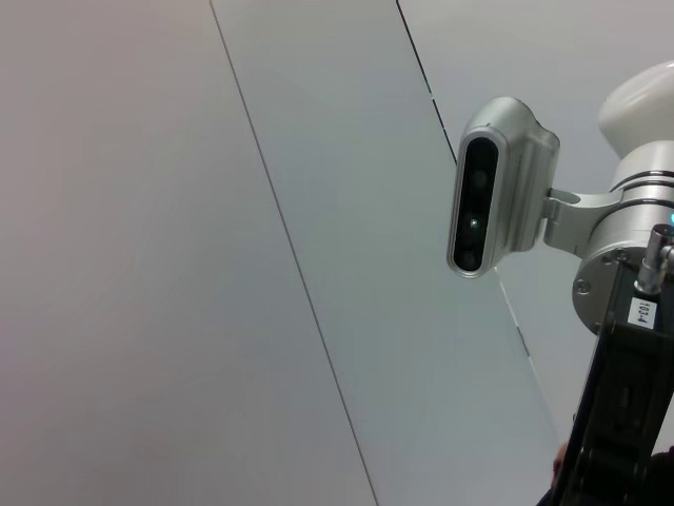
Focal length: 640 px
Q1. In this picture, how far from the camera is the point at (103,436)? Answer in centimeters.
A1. 42.6

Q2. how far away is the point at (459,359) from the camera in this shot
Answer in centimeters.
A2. 74.5

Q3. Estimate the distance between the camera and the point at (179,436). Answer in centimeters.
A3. 46.1

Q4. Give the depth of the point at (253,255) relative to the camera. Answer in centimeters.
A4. 57.0

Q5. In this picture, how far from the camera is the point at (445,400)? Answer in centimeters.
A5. 70.0

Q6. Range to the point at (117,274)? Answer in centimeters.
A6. 47.1

